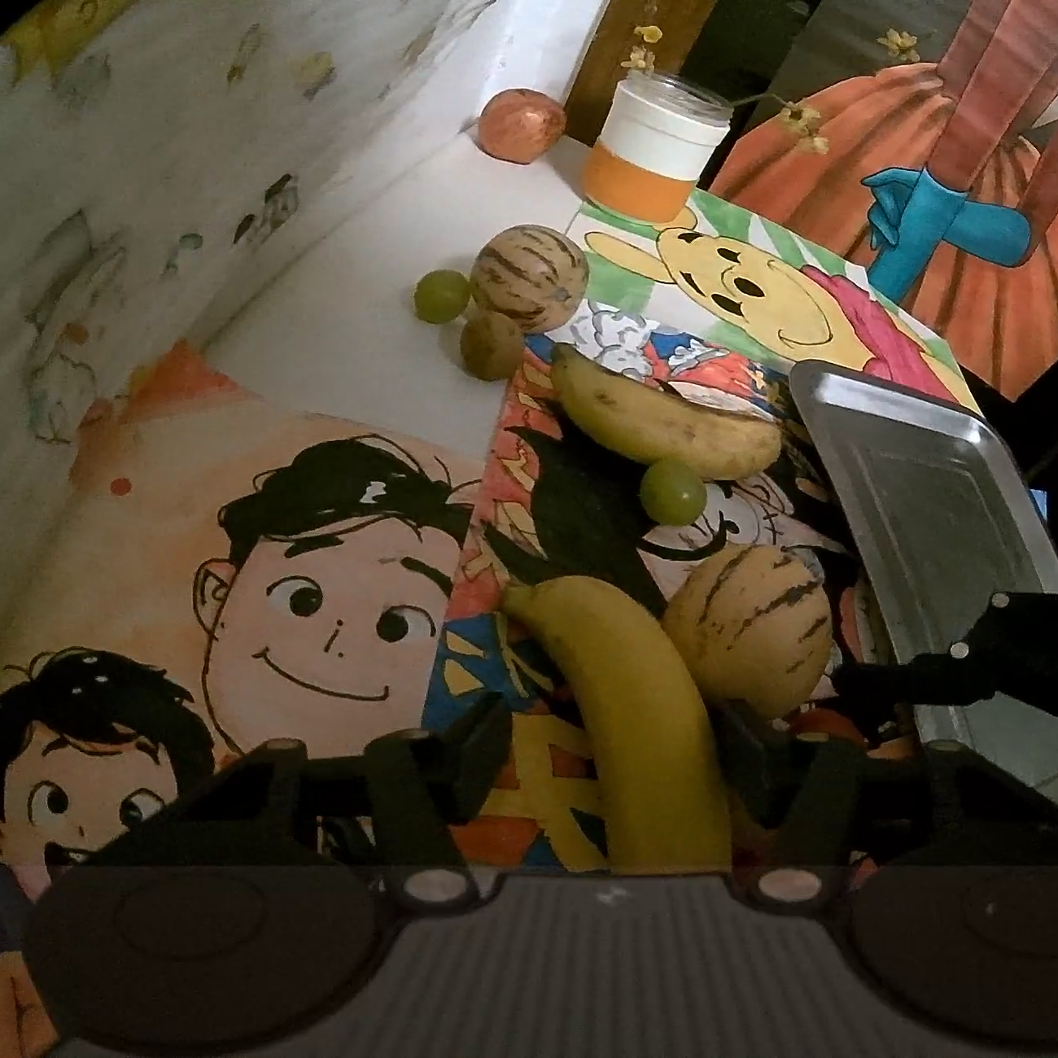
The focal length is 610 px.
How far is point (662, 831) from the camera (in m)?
0.132
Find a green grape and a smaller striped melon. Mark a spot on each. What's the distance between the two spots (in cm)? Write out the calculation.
Green grape: at (673, 493), depth ≈ 21.6 cm
Smaller striped melon: at (531, 277), depth ≈ 22.7 cm
Gap across the image ≈ 10.7 cm
Depth gap = 22.7 - 21.6 = 1.1 cm
Distance = sqrt(gap across the image^2 + depth gap^2) = sqrt(10.7^2 + 1.1^2) = 10.8 cm
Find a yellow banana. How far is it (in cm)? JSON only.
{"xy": [640, 717], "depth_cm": 14.5}
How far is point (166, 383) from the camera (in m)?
0.157
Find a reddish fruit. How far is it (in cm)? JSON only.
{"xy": [522, 123], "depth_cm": 33.7}
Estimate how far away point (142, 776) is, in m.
0.113
